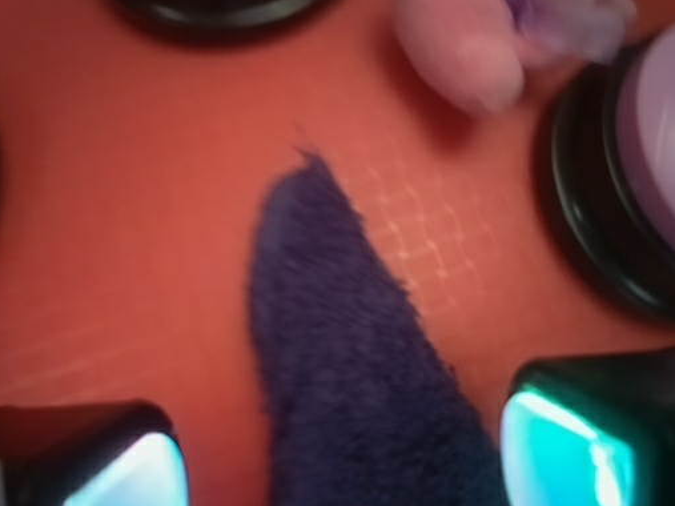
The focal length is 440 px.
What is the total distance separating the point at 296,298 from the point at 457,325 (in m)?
0.044

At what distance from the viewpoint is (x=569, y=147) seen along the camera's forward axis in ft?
0.373

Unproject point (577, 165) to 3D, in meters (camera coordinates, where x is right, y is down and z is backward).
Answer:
(0.062, -0.023, -0.111)

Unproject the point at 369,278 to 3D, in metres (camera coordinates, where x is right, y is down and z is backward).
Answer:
(0.007, 0.006, -0.102)

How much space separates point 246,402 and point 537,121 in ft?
0.377

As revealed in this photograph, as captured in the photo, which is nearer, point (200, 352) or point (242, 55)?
point (200, 352)

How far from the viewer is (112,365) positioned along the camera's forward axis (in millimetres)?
108

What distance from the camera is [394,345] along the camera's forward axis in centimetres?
9.9

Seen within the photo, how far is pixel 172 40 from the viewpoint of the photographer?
13.0 cm

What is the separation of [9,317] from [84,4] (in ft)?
0.317

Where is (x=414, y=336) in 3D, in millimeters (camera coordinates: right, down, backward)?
(18, 19, -101)

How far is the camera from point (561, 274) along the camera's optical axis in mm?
119

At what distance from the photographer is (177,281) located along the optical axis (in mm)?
114

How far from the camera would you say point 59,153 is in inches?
4.73

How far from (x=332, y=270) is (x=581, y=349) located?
72 millimetres

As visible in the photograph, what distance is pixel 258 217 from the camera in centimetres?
11.9

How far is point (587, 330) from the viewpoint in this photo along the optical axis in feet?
0.380

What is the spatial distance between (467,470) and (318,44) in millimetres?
123

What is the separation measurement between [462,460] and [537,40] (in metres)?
0.105

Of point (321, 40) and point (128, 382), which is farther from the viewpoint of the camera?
point (321, 40)
